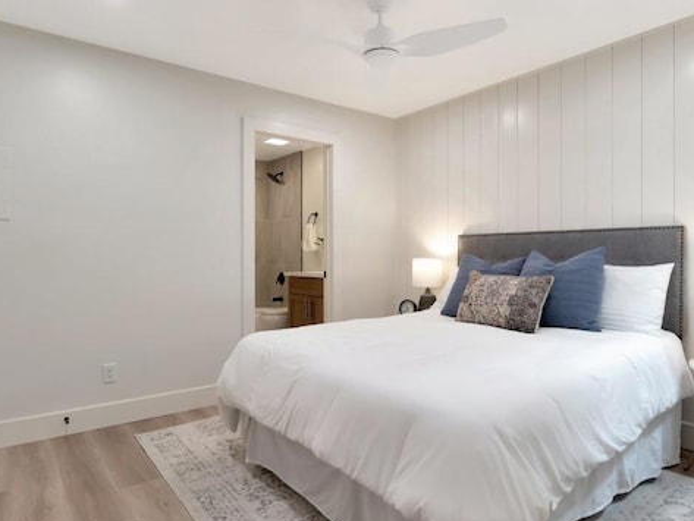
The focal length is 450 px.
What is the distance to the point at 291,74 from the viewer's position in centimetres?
361

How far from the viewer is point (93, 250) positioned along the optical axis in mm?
3152

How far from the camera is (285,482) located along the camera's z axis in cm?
218

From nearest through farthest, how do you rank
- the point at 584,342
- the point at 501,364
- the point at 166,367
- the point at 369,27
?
the point at 501,364 < the point at 584,342 < the point at 369,27 < the point at 166,367

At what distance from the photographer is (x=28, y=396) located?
292 centimetres

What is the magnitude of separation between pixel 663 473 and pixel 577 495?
0.99 metres

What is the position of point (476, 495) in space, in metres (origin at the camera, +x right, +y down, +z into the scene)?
(0.36, 0.65, 1.22)

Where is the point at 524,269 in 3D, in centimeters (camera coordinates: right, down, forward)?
(121, 6, 303)

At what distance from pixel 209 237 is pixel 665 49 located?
339 centimetres

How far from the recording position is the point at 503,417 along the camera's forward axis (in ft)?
4.50

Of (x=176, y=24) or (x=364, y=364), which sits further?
(x=176, y=24)

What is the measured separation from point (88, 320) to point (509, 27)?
3346mm

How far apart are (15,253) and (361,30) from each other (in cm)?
257

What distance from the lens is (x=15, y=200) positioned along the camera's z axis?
2910 mm

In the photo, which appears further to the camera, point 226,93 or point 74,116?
point 226,93

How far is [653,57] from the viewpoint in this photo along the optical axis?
2855 mm

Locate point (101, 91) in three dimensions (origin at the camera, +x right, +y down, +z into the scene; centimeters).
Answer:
(-167, -115, 322)

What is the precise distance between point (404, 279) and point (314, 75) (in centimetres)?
216

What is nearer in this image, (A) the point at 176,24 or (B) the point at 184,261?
(A) the point at 176,24

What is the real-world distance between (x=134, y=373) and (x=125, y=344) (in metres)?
0.23

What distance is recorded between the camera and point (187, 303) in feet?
11.5

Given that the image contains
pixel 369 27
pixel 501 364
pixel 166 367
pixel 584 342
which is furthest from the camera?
pixel 166 367

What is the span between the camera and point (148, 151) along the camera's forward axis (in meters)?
3.38
